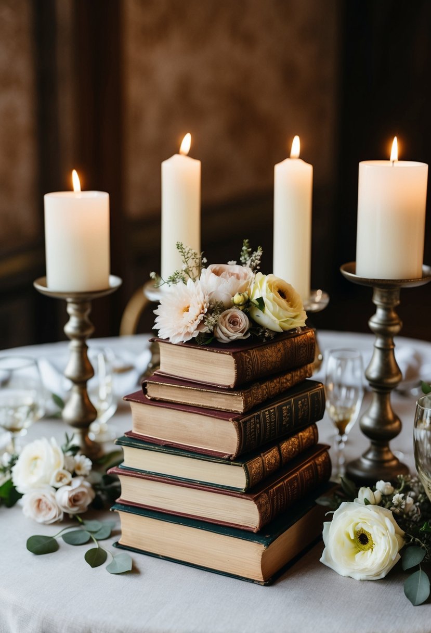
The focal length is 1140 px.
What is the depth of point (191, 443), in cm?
114.8
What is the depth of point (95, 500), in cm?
126.3
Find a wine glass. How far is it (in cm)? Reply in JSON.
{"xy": [343, 396], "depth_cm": 140.6}
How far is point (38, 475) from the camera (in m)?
1.253
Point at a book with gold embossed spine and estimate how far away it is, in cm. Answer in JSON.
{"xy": [228, 499], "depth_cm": 113.1}
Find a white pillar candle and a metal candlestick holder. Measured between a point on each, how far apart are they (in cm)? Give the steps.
White pillar candle: pixel (292, 220), depth ≈ 139.0 cm
Metal candlestick holder: pixel (79, 359), depth ≈ 137.9 cm
Difference across the image ≈ 30.7 cm
Depth difference = 139.0 - 137.9 = 1.1 cm
Straight-line distance = sqrt(difference across the image^2 + depth difference^2) = sqrt(30.7^2 + 1.1^2) = 30.7 cm
